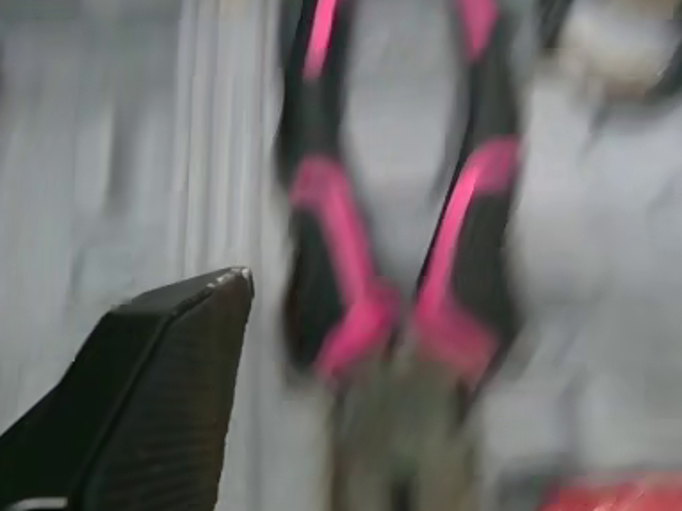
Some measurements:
Operator: Give me the direct distance from the spot at pixel 280,18 to the spot at pixel 577,120. Use centimeters.
Robot: 7.8 centimeters.
Operator: Please identify which of the spot at pixel 410,251 and the spot at pixel 8,64 is nearest the camera.
Robot: The spot at pixel 410,251.
Operator: Please estimate how far the spot at pixel 8,64 lies from the spot at pixel 576,143. Use centimeters.
Robot: 14.4 centimeters.
Operator: Guess how far the spot at pixel 577,120 is from the lens. Use centimeters.
Robot: 15.8 centimeters.
Operator: Need depth of the spot at pixel 666,410 from the camera. Use centimeters.
Robot: 13.4 centimeters.
Operator: How far is the spot at pixel 280,18 from where the picture was taken? Use centimeters.
Robot: 17.7 centimeters.
Operator: From the viewpoint of this shot, is the spot at pixel 57,203 under 26 centimeters away? Write 1 for yes and 0 for no.
Robot: 1
Operator: Give me the range from the camera to the spot at pixel 576,143. Use centimeters.
Robot: 15.6 centimeters.
